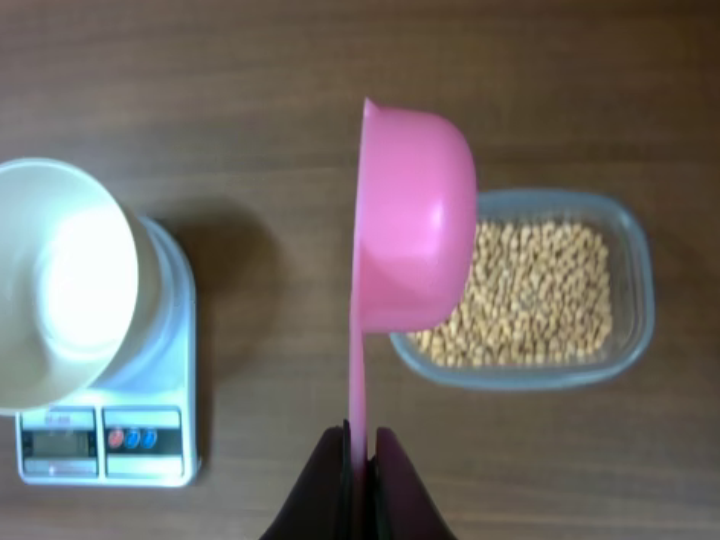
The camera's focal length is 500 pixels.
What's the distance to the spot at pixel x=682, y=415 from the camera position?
approximately 0.348 meters
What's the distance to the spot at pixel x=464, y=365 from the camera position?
approximately 0.313 meters
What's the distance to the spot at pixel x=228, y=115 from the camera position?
approximately 0.430 meters
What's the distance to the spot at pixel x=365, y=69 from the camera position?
approximately 0.417 meters
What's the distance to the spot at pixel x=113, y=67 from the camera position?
approximately 0.453 meters
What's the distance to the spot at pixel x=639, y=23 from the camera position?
approximately 0.388 meters
